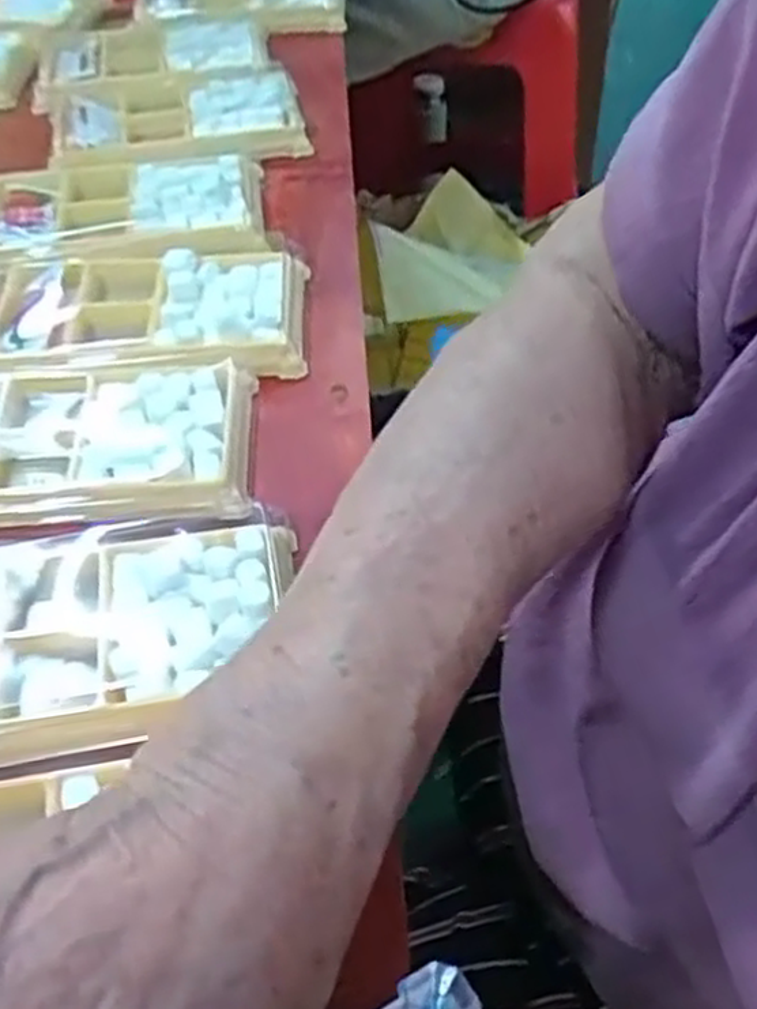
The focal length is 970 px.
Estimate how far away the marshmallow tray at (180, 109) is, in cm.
53.0
